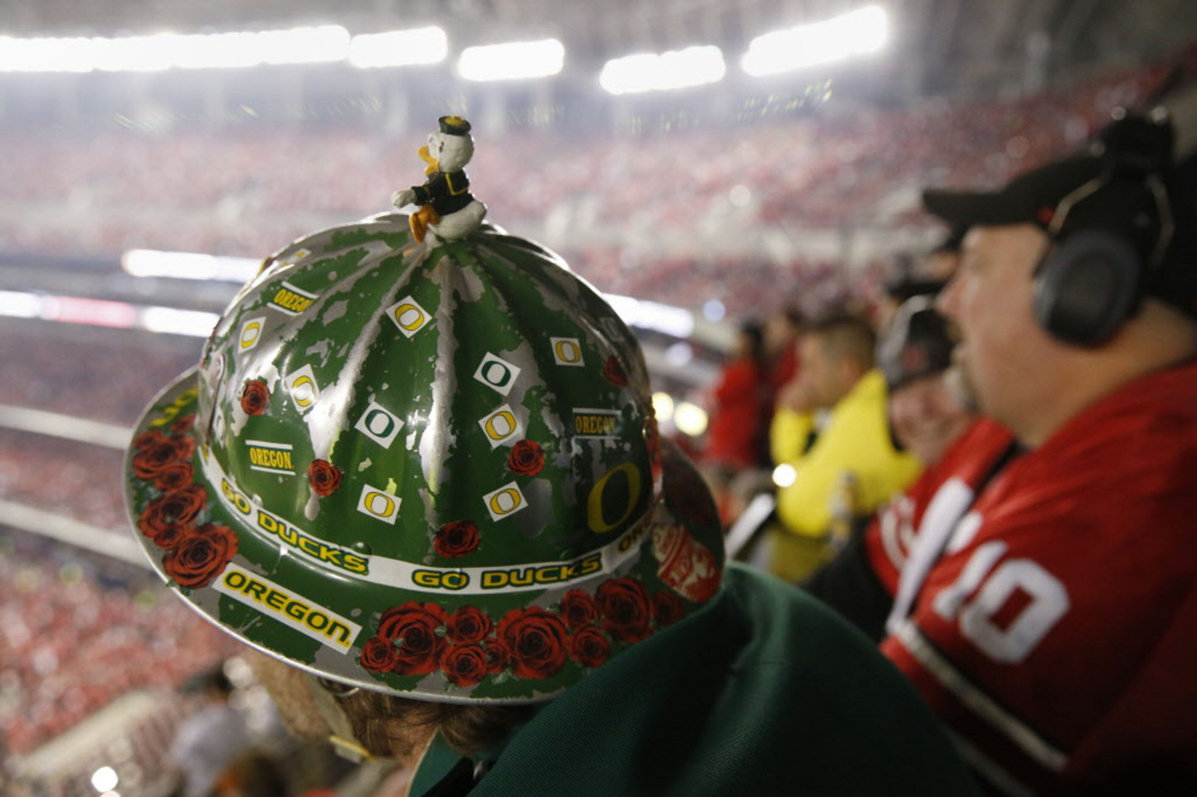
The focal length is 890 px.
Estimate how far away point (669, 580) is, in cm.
50.4
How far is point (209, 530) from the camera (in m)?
0.48
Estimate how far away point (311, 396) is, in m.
0.45
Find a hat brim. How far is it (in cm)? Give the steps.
Location: (349, 613)
Endpoints: (134, 531), (689, 613)
Size in pixels = sqrt((689 - 134)**2 + (613 - 531)**2) = 561 px
Physical size ~ 29.6 cm
Depth = focal length * physical size / size in pixels = 890 * 29.6 / 561 = 47.0 cm
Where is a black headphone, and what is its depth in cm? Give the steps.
Location: (1106, 257)
Endpoints: (1066, 341), (1154, 111)
Size in pixels = sqrt((1154 - 1066)**2 + (341 - 111)**2) = 246 px
Physical size ~ 18.8 cm
Depth = focal length * physical size / size in pixels = 890 * 18.8 / 246 = 68.0 cm
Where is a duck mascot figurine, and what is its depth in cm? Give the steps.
Location: (444, 187)
Endpoints: (436, 244), (454, 116)
Size in pixels = sqrt((454 - 436)**2 + (244 - 116)**2) = 129 px
Physical size ~ 6.9 cm
Depth = focal length * physical size / size in pixels = 890 * 6.9 / 129 = 47.6 cm
